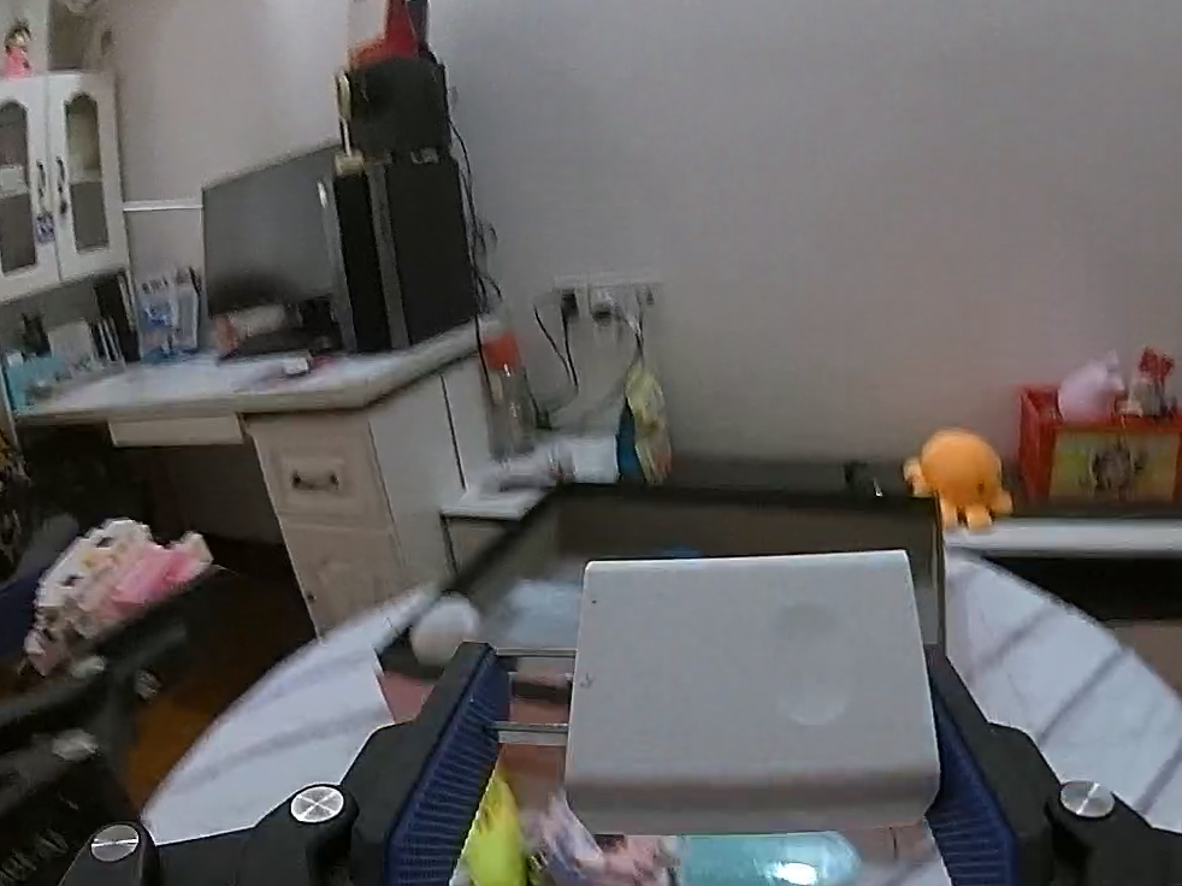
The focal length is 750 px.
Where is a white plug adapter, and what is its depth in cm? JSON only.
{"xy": [748, 692], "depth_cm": 9.5}
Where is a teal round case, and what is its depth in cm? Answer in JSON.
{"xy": [764, 872], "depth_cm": 24.7}
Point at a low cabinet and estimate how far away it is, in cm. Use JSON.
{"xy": [1110, 548], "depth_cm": 107.2}
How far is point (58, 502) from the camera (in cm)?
144.4
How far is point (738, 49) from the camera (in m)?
1.282
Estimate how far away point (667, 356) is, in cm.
154.4
